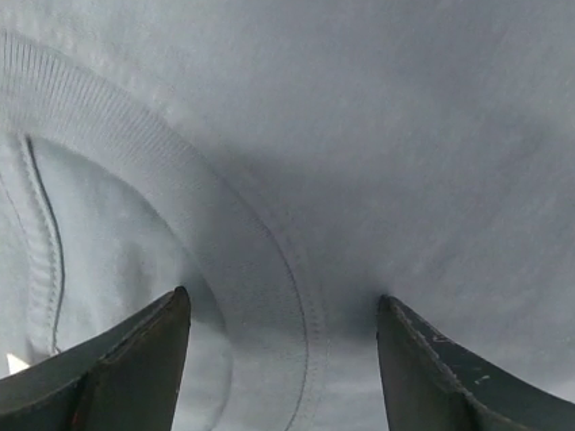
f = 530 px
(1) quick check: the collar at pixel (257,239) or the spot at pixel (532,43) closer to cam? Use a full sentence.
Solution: The nearer to the camera, of the collar at pixel (257,239) and the spot at pixel (532,43), is the spot at pixel (532,43).
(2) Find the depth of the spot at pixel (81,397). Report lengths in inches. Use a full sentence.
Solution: The z-distance from the camera to the spot at pixel (81,397) is 3 in.
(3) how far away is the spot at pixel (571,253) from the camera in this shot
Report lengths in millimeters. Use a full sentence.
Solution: The spot at pixel (571,253) appears at a camera distance of 136 mm.
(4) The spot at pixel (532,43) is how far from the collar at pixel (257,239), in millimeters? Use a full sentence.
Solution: The real-world distance between the collar at pixel (257,239) and the spot at pixel (532,43) is approximately 79 mm.
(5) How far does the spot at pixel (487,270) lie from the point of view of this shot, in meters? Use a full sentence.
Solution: From the lens, the spot at pixel (487,270) is about 0.14 m away.
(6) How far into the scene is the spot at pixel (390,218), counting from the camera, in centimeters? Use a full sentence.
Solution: The distance between the lens and the spot at pixel (390,218) is 14 cm.
